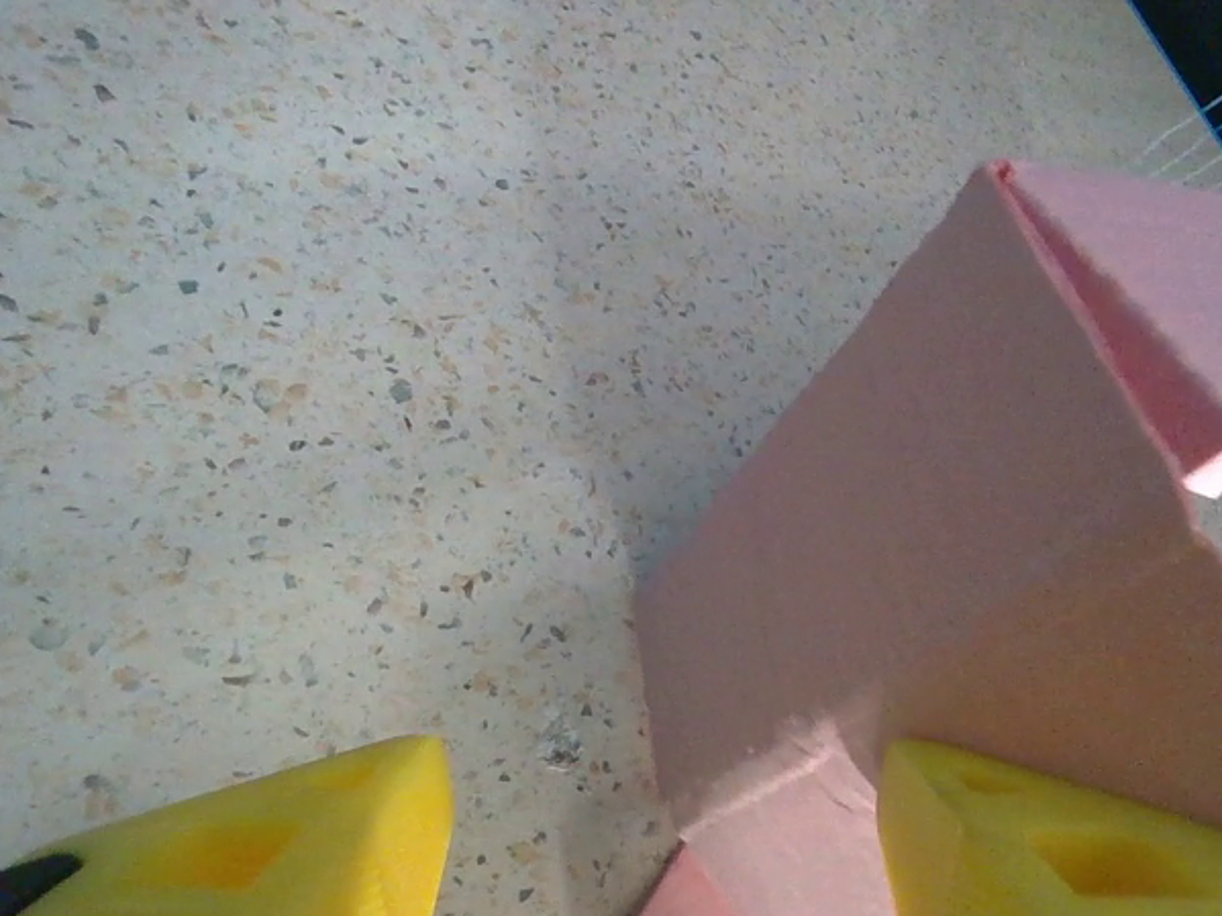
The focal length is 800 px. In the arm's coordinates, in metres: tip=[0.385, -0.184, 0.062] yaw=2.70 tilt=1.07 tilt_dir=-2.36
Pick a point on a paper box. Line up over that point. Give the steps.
Paper box: at (953, 551)
Spot straight below the gripper: (504, 817)
Offset right in the image ≈ 0.016 m
Offset up in the image ≈ 0.021 m
Image right, in the arm's axes = (cos(yaw), sin(yaw)) = (cos(2.70), sin(2.70)) = (-0.904, 0.427)
Image up, in the arm's axes = (-sin(yaw), cos(yaw)) = (-0.427, -0.904)
Move = offset right · image right + offset up · image up = 0.016 · (-0.904, 0.427) + 0.021 · (-0.427, -0.904) = (-0.023, -0.012) m
Target = tip + move = (0.385, -0.184) + (-0.023, -0.012) = (0.362, -0.196) m
Length of the move = √((-0.023)² + (-0.012)²) = 0.026 m
Already lined up (within 0.02 m)? 0.026 ≥ 0.02, so no
